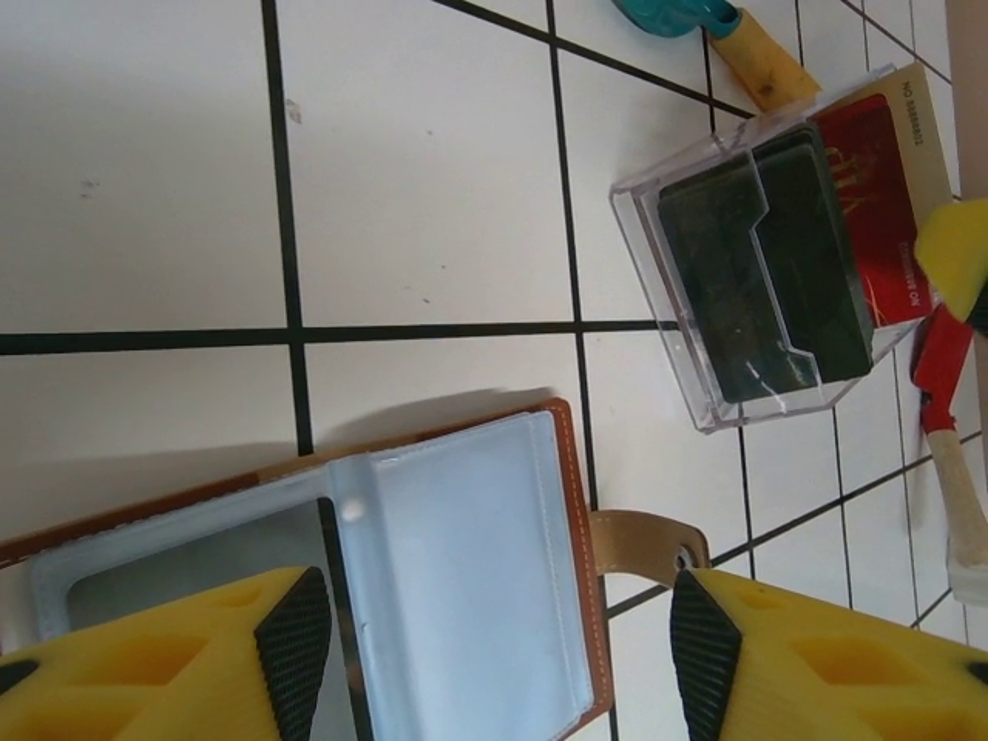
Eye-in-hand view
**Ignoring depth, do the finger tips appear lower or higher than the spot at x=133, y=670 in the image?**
Higher

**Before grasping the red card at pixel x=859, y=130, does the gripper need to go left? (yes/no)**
No

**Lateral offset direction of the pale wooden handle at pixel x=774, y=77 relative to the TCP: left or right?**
Right

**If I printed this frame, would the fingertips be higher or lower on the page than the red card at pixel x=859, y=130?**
Lower

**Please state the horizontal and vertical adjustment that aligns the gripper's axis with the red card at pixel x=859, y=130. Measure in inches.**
Right: 5 in and up: 2 in

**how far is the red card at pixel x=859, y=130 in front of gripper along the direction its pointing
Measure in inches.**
7 in

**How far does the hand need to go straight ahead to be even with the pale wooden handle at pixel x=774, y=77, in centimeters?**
24 cm

